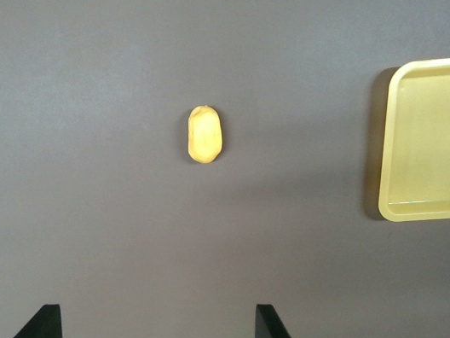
Input: How wide do my fingers need to spread to hold the pale yellow potato near column 204, row 125?
Output: approx. 52mm
Input: depth from camera for the pale yellow potato near column 204, row 125
Output: approx. 524mm
Input: How long is it, the pale yellow potato near column 204, row 125?
Output: approx. 91mm
